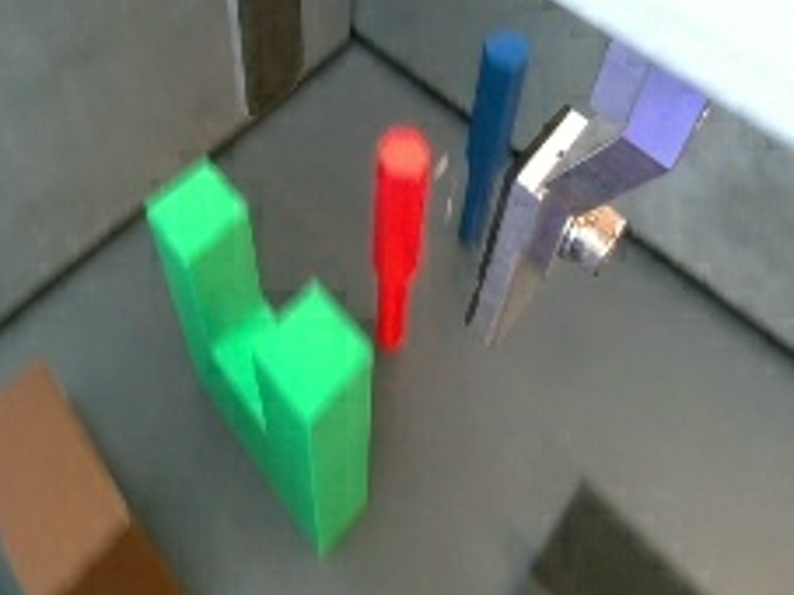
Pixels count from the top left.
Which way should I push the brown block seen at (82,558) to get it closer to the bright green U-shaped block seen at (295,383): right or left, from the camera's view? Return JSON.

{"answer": "right"}

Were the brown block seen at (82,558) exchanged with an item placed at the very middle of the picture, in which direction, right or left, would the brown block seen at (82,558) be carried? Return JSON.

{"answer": "right"}

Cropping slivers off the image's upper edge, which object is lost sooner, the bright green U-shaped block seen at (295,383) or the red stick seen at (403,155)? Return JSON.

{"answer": "the red stick"}

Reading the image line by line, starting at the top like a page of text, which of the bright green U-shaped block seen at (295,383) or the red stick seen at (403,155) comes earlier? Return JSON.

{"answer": "the red stick"}

